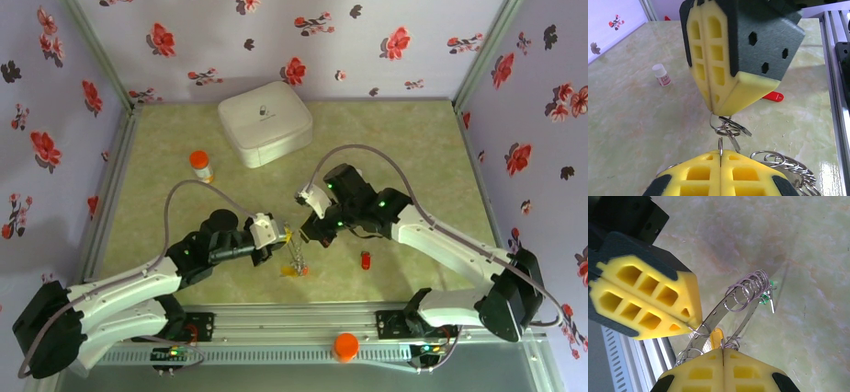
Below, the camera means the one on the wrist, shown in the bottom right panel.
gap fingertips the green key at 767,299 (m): 0.174
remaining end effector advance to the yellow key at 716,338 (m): 0.139
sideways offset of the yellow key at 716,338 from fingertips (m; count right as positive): -0.007
